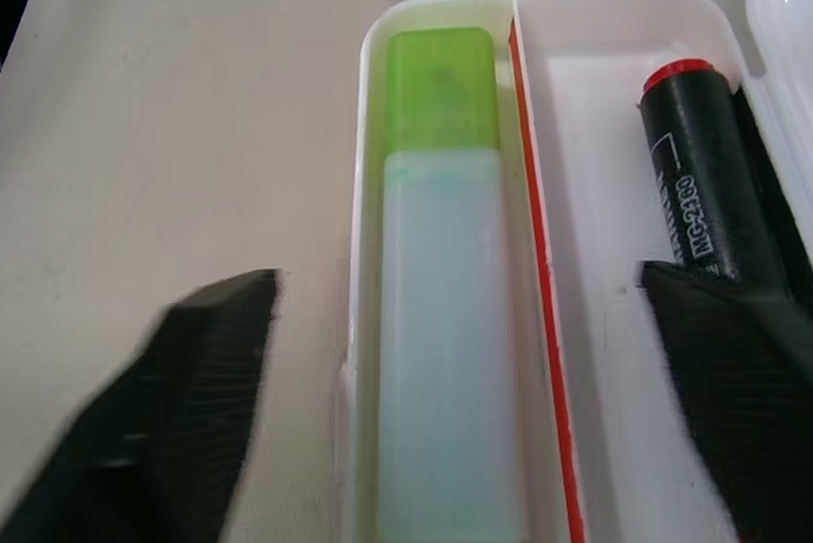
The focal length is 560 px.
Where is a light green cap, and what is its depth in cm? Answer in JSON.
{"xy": [442, 77], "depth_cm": 13.4}
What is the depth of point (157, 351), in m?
0.068
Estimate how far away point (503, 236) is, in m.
0.123
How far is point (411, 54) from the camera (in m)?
0.139
